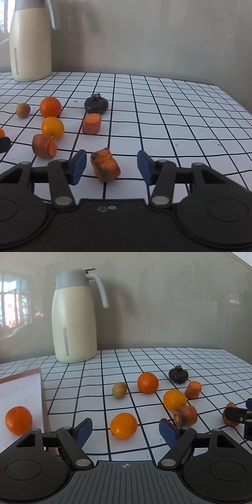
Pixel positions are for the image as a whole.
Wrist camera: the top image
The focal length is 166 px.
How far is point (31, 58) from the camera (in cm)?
41.1
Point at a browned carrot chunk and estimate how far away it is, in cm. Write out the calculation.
Position in the image: (105, 168)
Endpoints: (97, 150), (112, 180)
Span in the image = √((112 − 97)² + (180 − 150)²) = 34 px
Physical span ≈ 3.5 cm
Depth = focal length × physical span / span in the image = 166 × 3.5 / 34 = 17.1 cm
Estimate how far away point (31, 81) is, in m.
0.45
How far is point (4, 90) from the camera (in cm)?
38.6
